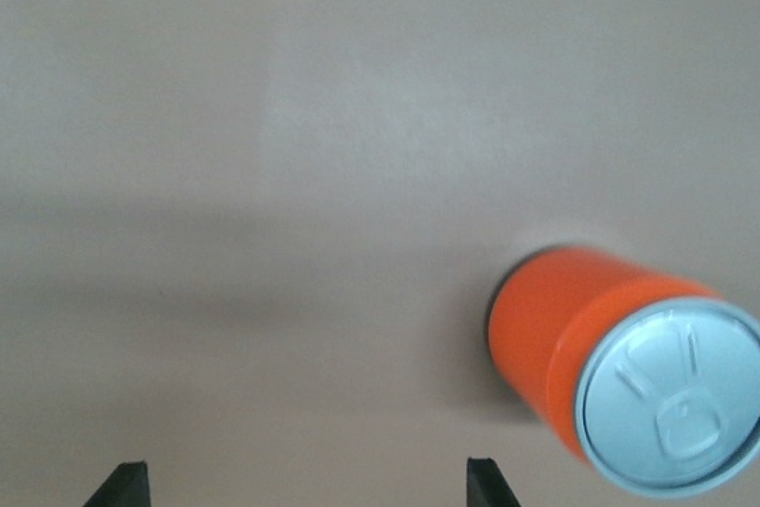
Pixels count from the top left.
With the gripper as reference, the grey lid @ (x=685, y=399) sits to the right.
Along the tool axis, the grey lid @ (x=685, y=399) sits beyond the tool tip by 23.8 centimetres.
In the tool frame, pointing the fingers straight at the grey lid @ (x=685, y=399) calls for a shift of 27.6 centimetres right and 6.7 centimetres down.
